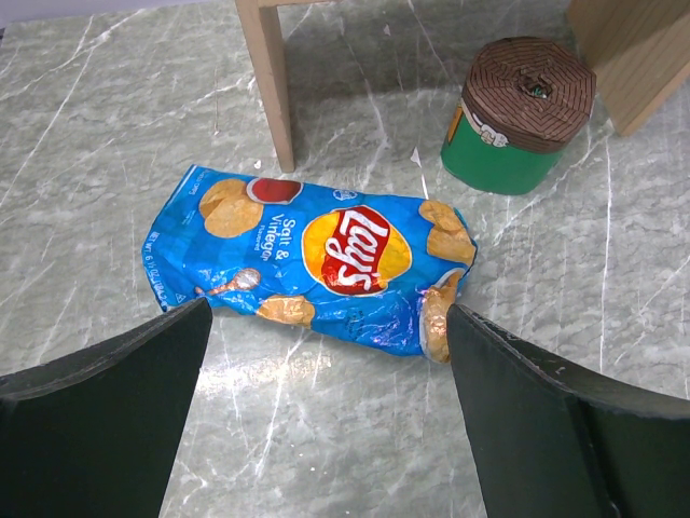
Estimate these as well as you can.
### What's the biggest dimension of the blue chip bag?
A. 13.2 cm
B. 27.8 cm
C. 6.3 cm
B. 27.8 cm

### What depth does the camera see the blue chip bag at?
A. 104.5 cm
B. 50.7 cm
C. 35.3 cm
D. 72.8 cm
C. 35.3 cm

